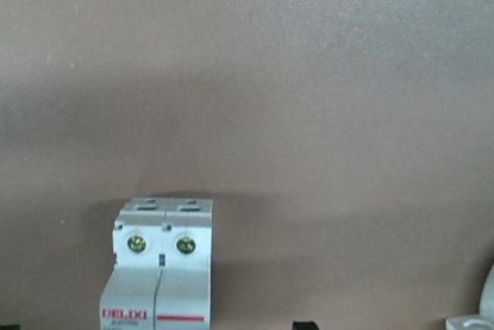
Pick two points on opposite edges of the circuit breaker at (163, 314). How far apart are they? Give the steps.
Actual size: about 3.5 cm
Opposite edges: (100, 313), (209, 315)
Size in the image = sqrt((209 - 100)^2 + (315 - 313)^2) = 109 px
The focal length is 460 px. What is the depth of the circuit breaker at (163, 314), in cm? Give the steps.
Depth = focal length * actual size / size in the image = 460 * 3.5 / 109 = 14.8 cm
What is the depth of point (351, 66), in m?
0.188
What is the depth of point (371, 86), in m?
0.190
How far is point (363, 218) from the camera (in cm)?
20.2
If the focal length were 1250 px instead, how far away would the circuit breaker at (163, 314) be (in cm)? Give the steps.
Depth = focal length * actual size / size in the image = 1250 * 3.5 / 109 = 40.1 cm
